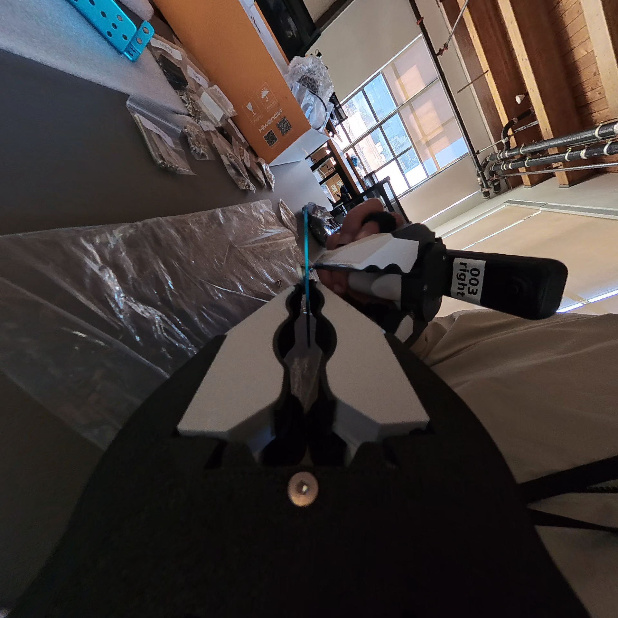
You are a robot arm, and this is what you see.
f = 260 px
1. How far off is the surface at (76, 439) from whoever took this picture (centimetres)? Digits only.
9.2
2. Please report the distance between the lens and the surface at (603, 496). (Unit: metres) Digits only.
0.183
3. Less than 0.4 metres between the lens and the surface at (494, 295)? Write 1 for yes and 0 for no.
1
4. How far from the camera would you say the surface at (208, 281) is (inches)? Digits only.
7.2
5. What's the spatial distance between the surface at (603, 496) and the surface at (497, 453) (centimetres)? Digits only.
22.8
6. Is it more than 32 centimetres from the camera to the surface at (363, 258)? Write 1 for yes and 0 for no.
0
